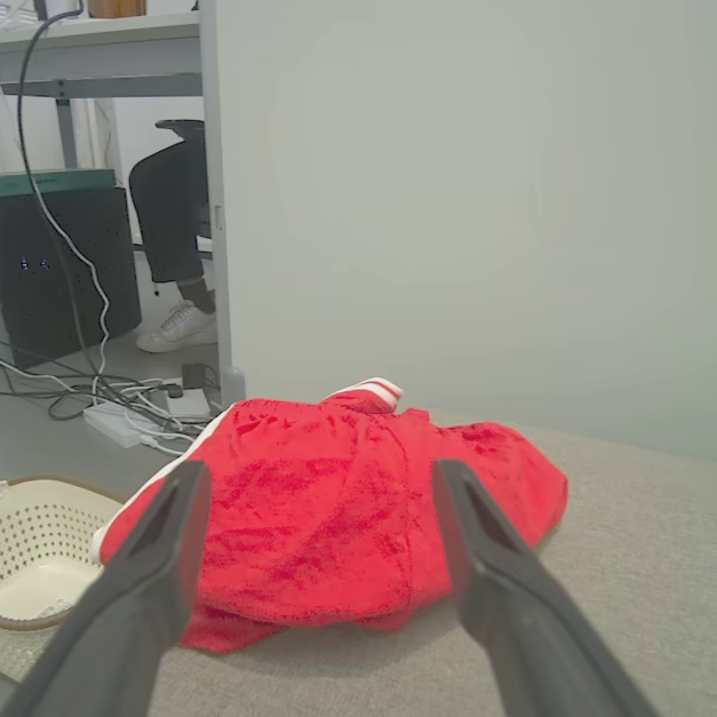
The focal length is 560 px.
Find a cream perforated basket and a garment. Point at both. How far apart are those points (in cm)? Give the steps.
Cream perforated basket: at (4, 567), depth ~ 73.7 cm
Garment: at (166, 178), depth ~ 144.8 cm
Gap across the image ~ 84.1 cm
Depth gap = 144.8 - 73.7 = 71.1 cm
Distance = sqrt(gap across the image**2 + depth gap**2) = sqrt(84.1**2 + 71.1**2) = 110.1 cm
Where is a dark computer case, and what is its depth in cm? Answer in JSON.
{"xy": [14, 259], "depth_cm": 137.9}
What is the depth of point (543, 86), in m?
0.65
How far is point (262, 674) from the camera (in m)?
0.27
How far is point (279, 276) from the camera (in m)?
0.86
